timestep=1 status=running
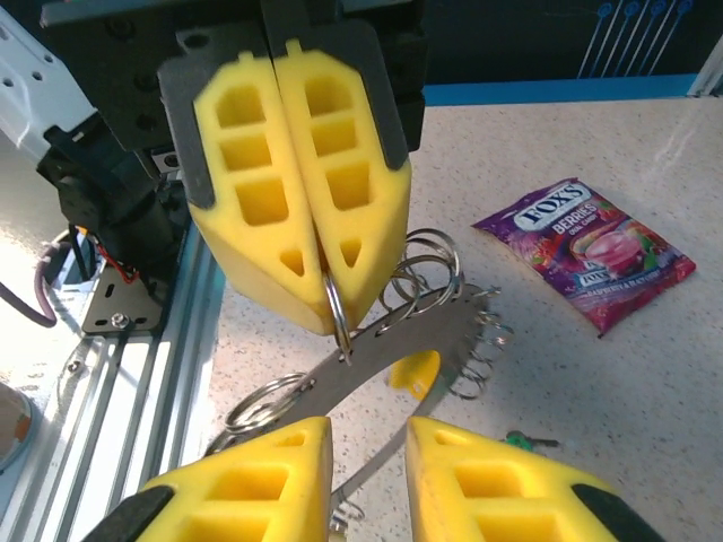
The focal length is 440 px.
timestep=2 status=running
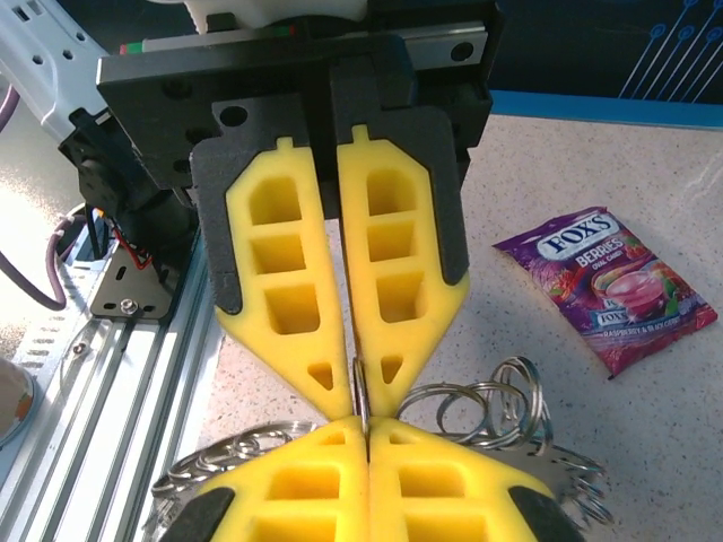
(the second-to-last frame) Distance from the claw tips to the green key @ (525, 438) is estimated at 285 millimeters.
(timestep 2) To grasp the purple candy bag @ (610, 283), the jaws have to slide right.
